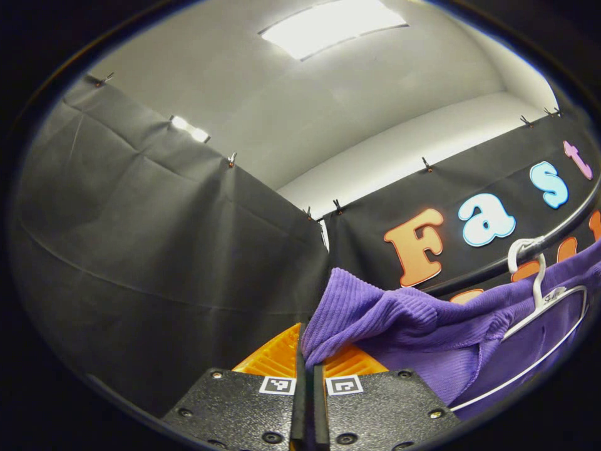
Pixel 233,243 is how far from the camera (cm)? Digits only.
55
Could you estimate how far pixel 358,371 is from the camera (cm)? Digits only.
7
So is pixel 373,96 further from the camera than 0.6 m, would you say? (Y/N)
Y
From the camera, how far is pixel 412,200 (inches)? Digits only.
31
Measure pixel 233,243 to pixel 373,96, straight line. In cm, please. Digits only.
185
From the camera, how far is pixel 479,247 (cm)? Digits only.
47
